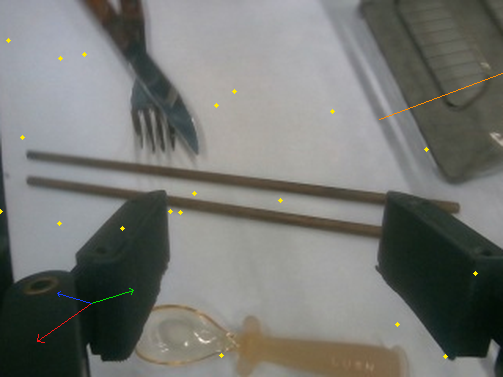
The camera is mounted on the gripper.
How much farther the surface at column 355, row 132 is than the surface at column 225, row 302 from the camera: 0.04 meters.
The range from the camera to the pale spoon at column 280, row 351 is 0.17 meters.
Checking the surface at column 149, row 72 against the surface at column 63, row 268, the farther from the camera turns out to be the surface at column 149, row 72.
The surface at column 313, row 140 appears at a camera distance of 0.21 meters.
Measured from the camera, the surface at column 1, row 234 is 0.24 meters away.
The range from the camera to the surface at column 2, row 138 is 0.19 meters.
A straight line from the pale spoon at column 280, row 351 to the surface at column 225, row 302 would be 0.04 meters long.
